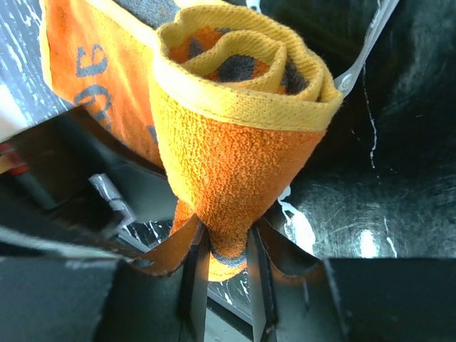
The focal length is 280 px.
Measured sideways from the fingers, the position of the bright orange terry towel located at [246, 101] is 0.2 inches to the right.
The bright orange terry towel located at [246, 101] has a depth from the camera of 2.9 inches.
